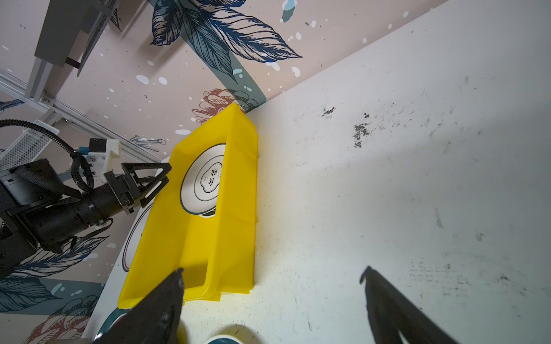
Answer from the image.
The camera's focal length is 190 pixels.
Given the gripper's current pointing direction, how far ahead of the fingertips is the yellow plastic bin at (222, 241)? Reply in plain English. -> 13.6 centimetres.
The yellow plastic bin sideways from the fingers: how far? Reply in plain English. -> My estimate is 7.0 centimetres left.
